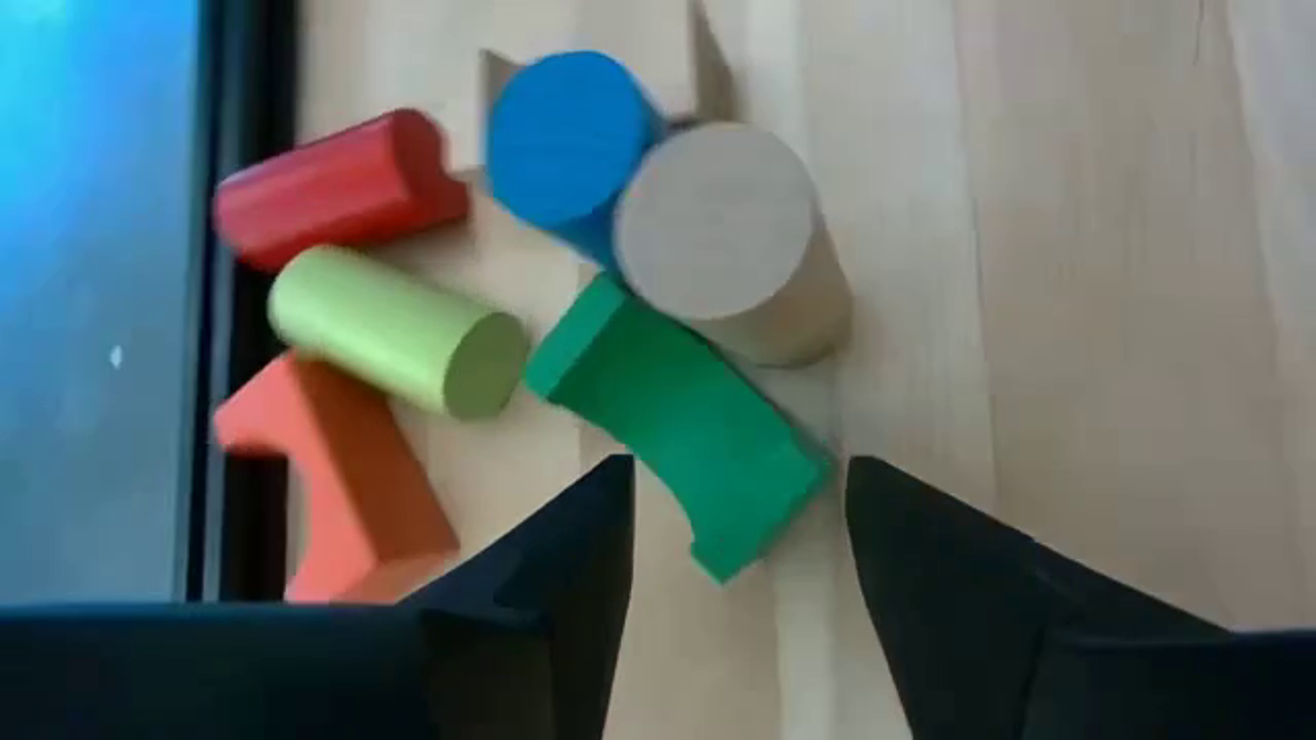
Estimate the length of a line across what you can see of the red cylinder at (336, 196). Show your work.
True size ≈ 2.7 cm
Opposite edges: (315, 141), (354, 243)
Size in the image = √((354 − 315)² + (243 − 141)²) = 109 px
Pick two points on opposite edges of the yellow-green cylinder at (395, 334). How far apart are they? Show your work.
True size ≈ 2.7 cm
Opposite edges: (375, 385), (419, 278)
Size in the image = √((419 − 375)² + (385 − 278)²) = 116 px
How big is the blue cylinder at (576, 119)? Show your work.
True size ≈ 2.9 cm
Opposite edges: (539, 226), (600, 54)
Size in the image = √((600 − 539)² + (226 − 54)²) = 182 px
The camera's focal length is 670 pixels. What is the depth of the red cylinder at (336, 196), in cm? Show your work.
Depth = focal length × true size ÷ size in the image = 670 × 2.7 ÷ 109 = 16.6 cm
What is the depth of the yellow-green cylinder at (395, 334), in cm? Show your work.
Depth = focal length × true size ÷ size in the image = 670 × 2.7 ÷ 116 = 15.6 cm
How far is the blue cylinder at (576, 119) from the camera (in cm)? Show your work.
Depth = focal length × true size ÷ size in the image = 670 × 2.9 ÷ 182 = 10.7 cm
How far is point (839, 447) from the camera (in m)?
0.143
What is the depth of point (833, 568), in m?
0.142
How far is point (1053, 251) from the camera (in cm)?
13.3
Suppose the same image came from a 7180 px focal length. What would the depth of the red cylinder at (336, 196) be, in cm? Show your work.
Depth = focal length × true size ÷ size in the image = 7180 × 2.7 ÷ 109 = 177.9 cm
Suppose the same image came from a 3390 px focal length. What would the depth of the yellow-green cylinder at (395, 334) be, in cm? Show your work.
Depth = focal length × true size ÷ size in the image = 3390 × 2.7 ÷ 116 = 78.9 cm
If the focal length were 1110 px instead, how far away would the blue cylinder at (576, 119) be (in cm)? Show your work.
Depth = focal length × true size ÷ size in the image = 1110 × 2.9 ÷ 182 = 17.7 cm
